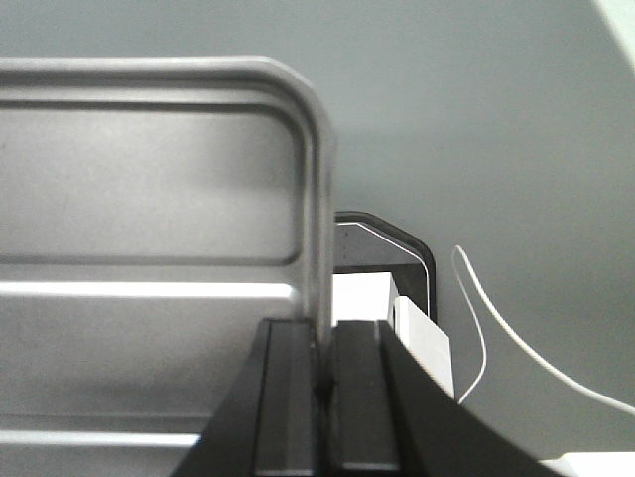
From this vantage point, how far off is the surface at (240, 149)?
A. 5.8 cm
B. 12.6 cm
B
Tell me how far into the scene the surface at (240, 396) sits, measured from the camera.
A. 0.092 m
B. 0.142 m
A
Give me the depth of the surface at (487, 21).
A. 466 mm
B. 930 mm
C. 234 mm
B
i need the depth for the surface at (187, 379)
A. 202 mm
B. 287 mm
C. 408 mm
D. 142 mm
D
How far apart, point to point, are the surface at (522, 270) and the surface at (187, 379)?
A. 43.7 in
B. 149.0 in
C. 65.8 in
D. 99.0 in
A
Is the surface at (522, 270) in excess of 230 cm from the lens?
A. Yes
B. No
B
